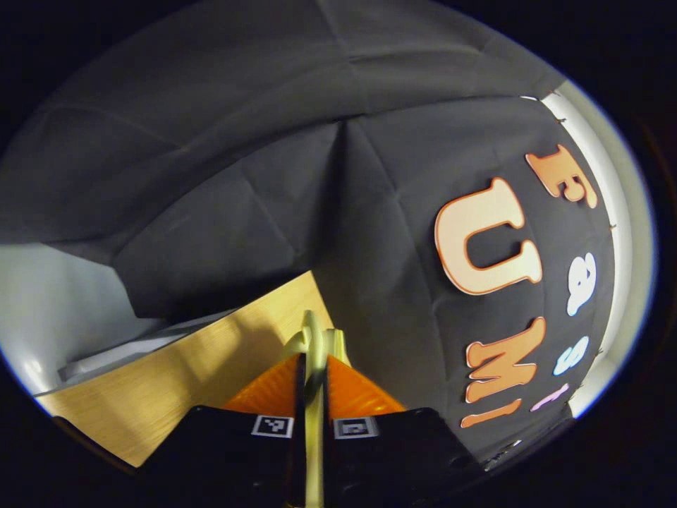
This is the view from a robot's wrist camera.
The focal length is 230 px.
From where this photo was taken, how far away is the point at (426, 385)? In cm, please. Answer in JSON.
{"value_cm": 67.0}
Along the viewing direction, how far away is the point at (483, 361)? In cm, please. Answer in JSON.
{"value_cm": 58.9}
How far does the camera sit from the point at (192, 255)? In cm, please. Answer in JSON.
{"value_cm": 69.4}
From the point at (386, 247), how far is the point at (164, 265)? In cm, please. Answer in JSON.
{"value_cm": 81.4}
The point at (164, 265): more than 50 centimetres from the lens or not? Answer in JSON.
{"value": true}
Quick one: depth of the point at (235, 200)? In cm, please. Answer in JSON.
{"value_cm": 66.4}
